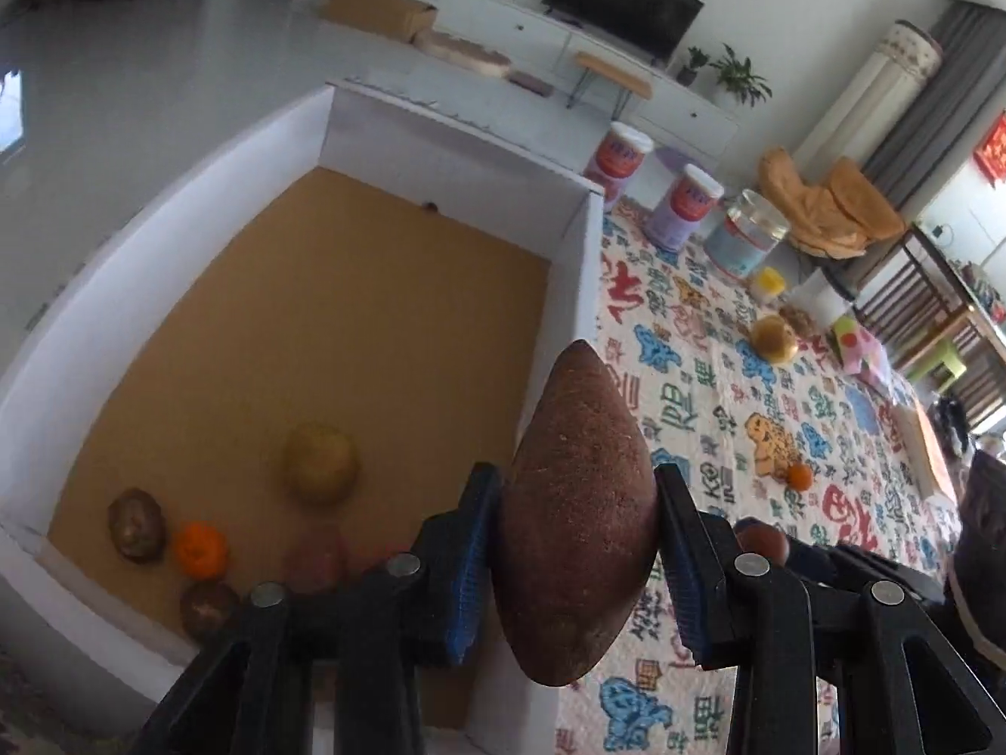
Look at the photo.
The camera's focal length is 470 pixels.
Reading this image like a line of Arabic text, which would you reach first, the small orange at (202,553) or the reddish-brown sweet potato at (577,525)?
The reddish-brown sweet potato.
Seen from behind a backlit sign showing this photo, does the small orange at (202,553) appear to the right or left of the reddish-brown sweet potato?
Right.
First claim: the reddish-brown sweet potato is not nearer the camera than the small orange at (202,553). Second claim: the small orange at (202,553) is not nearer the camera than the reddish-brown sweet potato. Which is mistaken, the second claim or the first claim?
The first claim.
